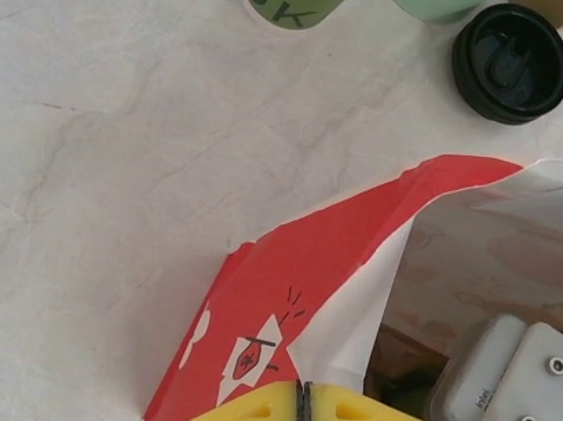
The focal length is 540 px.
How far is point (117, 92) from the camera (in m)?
0.326
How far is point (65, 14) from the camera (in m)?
0.322
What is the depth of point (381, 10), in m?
0.406
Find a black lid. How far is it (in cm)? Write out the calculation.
Location: (510, 54)
Endpoints: (469, 23), (553, 108)
Apparent span = sqrt((553 - 469)^2 + (108 - 23)^2) = 120 px
Actual span: about 8.9 cm
Depth = focal length * actual span / apparent span = 540 * 8.9 / 120 = 40.0 cm
